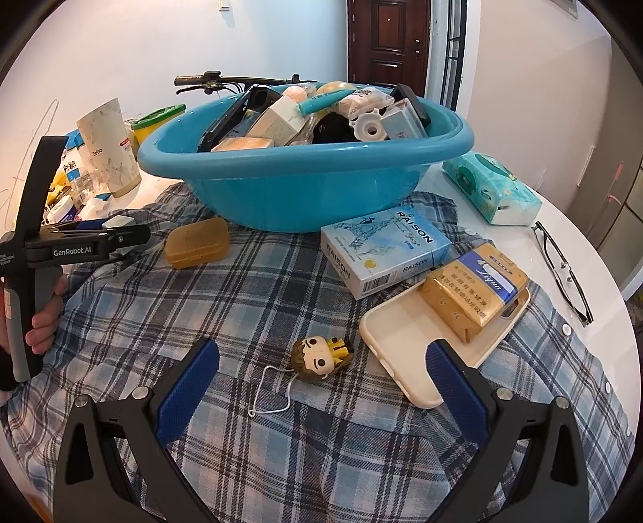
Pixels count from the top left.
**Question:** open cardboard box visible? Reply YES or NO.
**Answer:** NO

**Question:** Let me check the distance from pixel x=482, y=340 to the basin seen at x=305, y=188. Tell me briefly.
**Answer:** Measured point to point, pixel x=482, y=340 and the basin seen at x=305, y=188 are 153 mm apart.

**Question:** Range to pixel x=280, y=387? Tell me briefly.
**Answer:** Pixel x=280, y=387 is at a depth of 133 mm.

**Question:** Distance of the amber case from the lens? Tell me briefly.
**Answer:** The amber case appears at a camera distance of 191 mm.

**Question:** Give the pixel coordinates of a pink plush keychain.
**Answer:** I can't tell, because I don't see any pink plush keychain.

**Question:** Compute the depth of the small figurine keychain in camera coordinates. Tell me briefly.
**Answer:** The range from the camera to the small figurine keychain is 127 mm.

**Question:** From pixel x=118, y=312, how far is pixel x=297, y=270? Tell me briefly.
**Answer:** The direct distance between pixel x=118, y=312 and pixel x=297, y=270 works out to 171 mm.

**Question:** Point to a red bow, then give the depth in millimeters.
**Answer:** I can't find the red bow in this picture.

